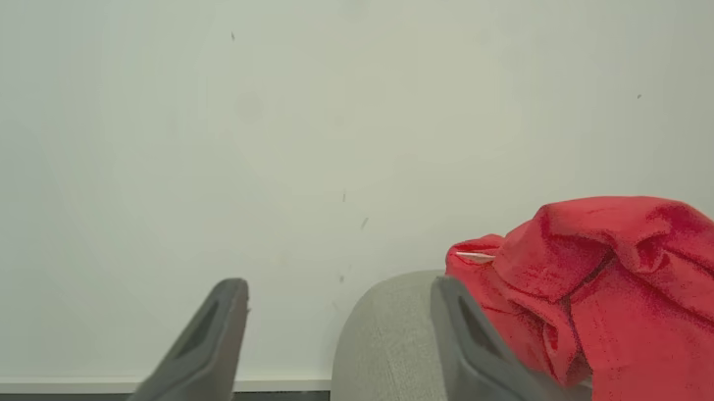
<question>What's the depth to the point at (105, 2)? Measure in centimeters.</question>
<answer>62.3</answer>
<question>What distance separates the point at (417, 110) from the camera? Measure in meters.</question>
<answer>0.680</answer>
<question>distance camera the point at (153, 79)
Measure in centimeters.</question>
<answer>64.9</answer>
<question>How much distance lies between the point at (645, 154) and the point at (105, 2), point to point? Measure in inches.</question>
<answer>29.7</answer>
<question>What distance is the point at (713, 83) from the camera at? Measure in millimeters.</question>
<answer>692</answer>
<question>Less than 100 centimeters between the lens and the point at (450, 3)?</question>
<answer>yes</answer>
